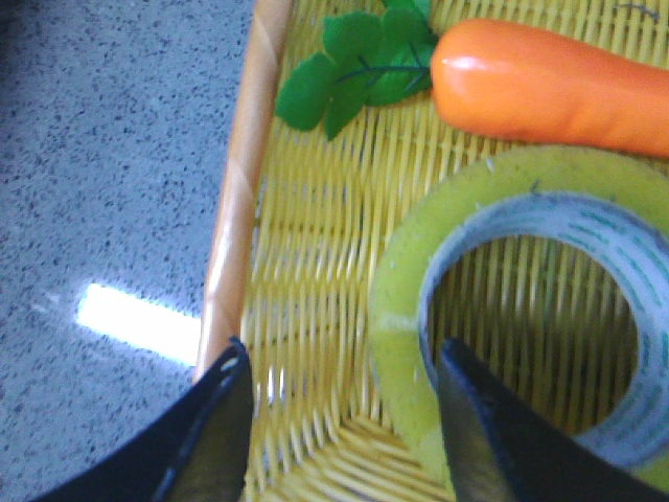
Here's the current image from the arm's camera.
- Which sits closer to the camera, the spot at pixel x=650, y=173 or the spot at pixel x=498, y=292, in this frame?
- The spot at pixel x=650, y=173
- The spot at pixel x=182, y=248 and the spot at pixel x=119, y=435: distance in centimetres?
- 8.7 cm
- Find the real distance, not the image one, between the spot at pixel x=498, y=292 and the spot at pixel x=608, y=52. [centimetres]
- 9.7 cm
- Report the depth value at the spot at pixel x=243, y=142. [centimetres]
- 16.9 cm
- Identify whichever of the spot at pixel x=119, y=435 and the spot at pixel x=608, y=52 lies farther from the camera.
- The spot at pixel x=119, y=435
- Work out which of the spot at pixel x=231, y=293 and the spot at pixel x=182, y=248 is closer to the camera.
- The spot at pixel x=231, y=293
